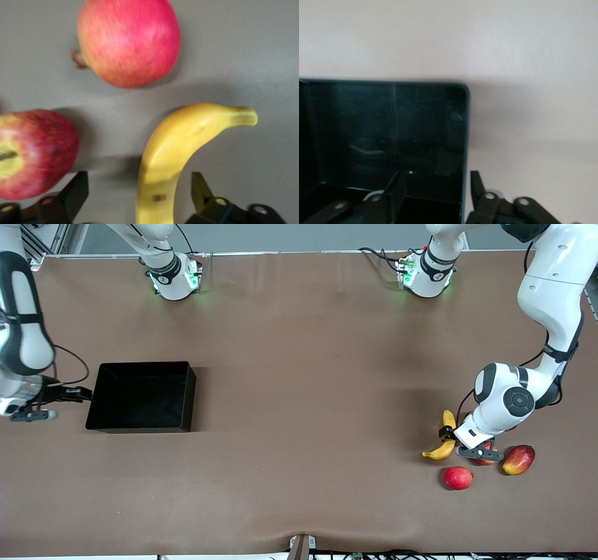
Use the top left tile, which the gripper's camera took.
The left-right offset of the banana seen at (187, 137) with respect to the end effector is 4.0 centimetres to the right.
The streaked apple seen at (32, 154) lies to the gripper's left.
